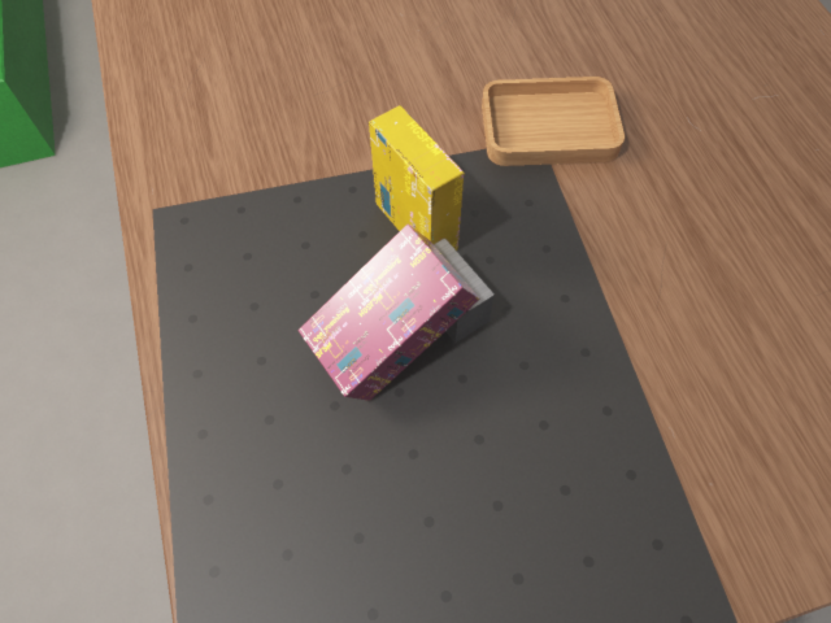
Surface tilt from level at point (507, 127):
0 deg
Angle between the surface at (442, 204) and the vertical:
0 deg
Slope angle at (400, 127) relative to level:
0 deg
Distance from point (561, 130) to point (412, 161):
23.3 cm
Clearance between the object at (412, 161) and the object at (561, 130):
9.3 cm
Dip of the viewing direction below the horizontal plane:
62 deg
